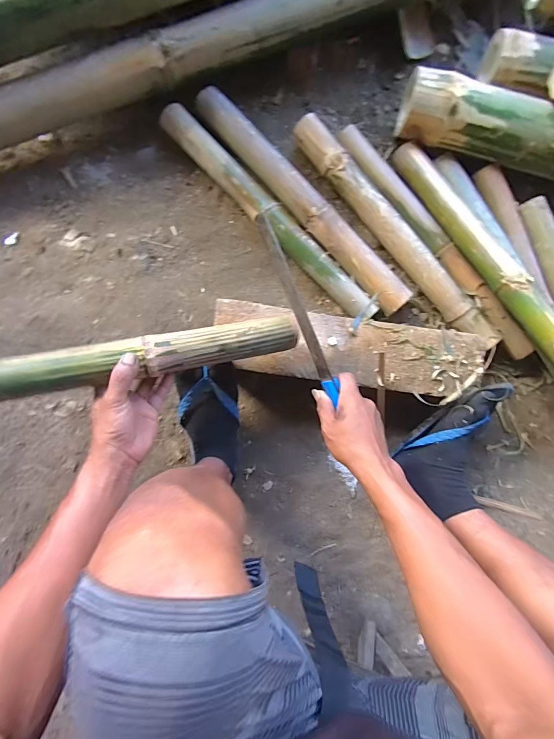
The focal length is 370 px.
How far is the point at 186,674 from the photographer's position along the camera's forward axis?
0.164 metres

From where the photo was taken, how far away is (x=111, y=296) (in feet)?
2.126

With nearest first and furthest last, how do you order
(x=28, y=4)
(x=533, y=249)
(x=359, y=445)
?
(x=359, y=445)
(x=28, y=4)
(x=533, y=249)

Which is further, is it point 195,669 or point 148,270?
point 148,270

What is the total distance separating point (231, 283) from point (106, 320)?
0.231 metres

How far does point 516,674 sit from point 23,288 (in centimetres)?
81.4

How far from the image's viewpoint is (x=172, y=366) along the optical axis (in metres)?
0.453

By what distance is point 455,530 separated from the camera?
1.776 feet

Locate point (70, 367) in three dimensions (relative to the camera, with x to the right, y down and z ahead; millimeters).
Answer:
(-229, -2, 405)

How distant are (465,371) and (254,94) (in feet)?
2.112

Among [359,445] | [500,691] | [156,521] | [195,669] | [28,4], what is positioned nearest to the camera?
[195,669]

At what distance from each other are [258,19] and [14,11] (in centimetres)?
35.8

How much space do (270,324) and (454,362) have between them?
30.5 centimetres

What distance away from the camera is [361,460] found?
1.427 ft

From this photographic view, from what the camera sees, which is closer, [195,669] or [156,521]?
[195,669]

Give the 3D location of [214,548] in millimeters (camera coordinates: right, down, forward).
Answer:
(-36, 103, 209)

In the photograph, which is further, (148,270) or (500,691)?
(148,270)

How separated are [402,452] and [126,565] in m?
0.543

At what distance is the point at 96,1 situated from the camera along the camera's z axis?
0.530 meters

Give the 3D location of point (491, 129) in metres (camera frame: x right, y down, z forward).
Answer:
(0.353, -0.396, 0.610)

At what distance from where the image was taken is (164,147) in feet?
2.233

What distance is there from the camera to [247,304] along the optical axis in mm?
566

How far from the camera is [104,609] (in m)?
0.170
